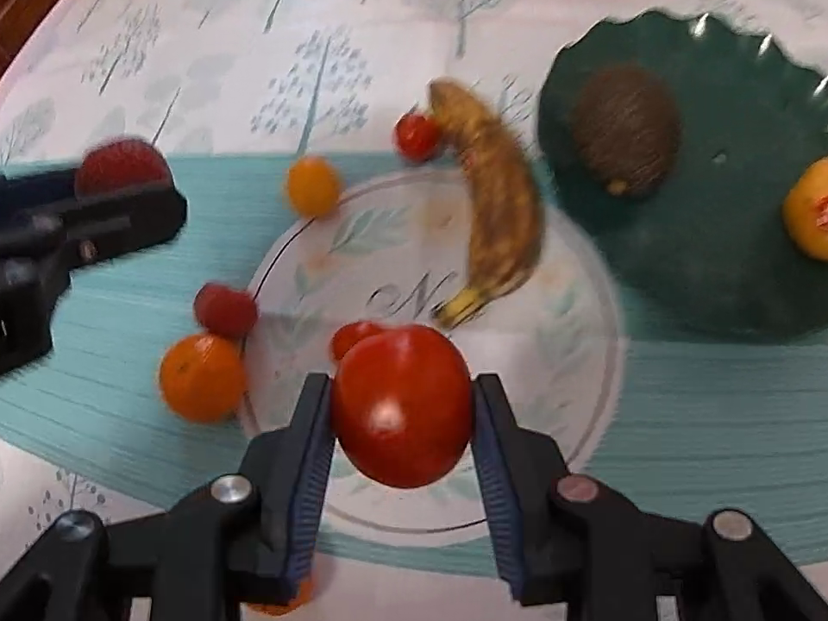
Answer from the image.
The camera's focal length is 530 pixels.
### To move the view from the red tomato near column 401, row 387 over to the avocado near column 626, row 126, should the frame pan right or left?
right

### Suppose the avocado near column 626, row 126 stays put and the red tomato near column 401, row 387 gets nudged away from it. Seen from the camera, does the red tomato near column 401, row 387 slide right or left?
left

### If a gripper can open just wide enough to grasp the red tomato near column 401, row 387, can it open wide enough to grasp the avocado near column 626, row 126?
no

### Would it be wrong to call the avocado near column 626, row 126 the larger one compared with the red tomato near column 401, row 387?
no

